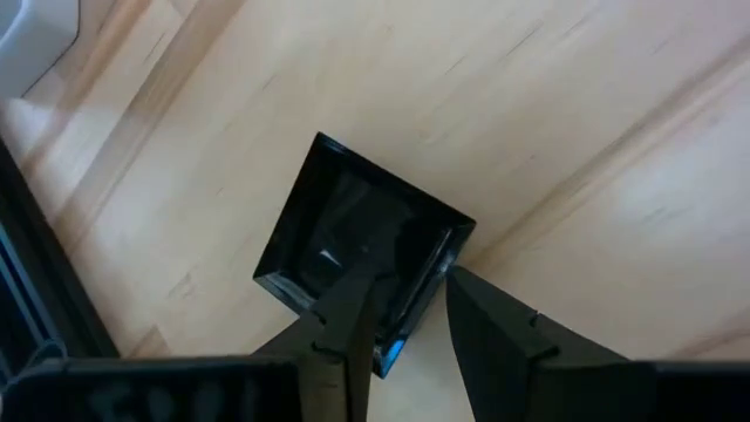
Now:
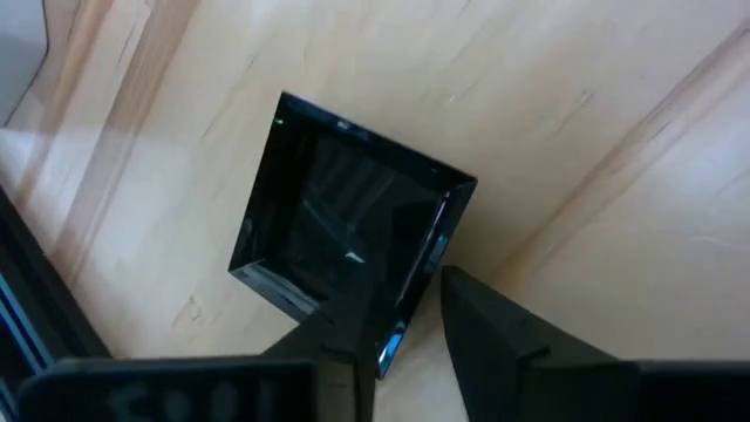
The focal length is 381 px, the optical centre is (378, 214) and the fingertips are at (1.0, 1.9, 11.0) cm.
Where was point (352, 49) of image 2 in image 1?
[358, 86]
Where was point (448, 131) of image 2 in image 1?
[428, 164]
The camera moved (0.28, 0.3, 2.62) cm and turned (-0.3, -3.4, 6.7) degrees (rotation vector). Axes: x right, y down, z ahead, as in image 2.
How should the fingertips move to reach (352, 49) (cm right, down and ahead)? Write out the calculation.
In image 1: (358, 86)
Lens distortion: small
Without the rotation = (358, 86) rotated by (0.3, 3.4, -6.7) degrees = (366, 86)
Shift in y = 86 - 49 = 37 px
Pixels from centre = 86 - 214 = -128 px
Depth = (focal length * move down - pixels from centre * move ahead) / shift = (381 * 0.3 - (-128) * 2.62) / 37 = (114.3 - (-335.36)) / 37 = 449.66 / 37 = 12.2 cm
Right of the camera = (x - centre x) * depth / focal length = (352 - 378) * 12.2 / 381 = -0.8 cm
Down from the camera = (y - centre y) * depth / focal length = (49 - 214) * 12.2 / 381 = -5.3 cm
Offset = (right, down, depth) - fingertips = (-0.8, -5.3, 12.2) - (1.0, 1.9, 11.0) = (-1.8, -7.2, 1.2) cm
If I closed now, would that point be between the fingertips? no
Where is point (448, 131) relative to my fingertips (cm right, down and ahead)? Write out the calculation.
In image 1: (428, 164)
Lens distortion: small
Without the rotation = (428, 164) rotated by (0.3, 3.4, -6.7) degrees = (445, 155)
Shift in y = 155 - 131 = 24 px
Pixels from centre = 155 - 214 = -59 px
Depth = (focal length * move down - pixels from centre * move ahead) / shift = (381 * 0.3 - (-59) * 2.62) / 24 = (114.3 - (-154.58)) / 24 = 268.88 / 24 = 11.2 cm
Right of the camera = (x - centre x) * depth / focal length = (448 - 378) * 11.2 / 381 = 2.1 cm
Down from the camera = (y - centre y) * depth / focal length = (131 - 214) * 11.2 / 381 = -2.4 cm
Offset = (right, down, depth) - fingertips = (2.1, -2.4, 11.2) - (1.0, 1.9, 11.0) = (1.1, -4.3, 0.2) cm
If I closed now, would that point be between the fingertips? no
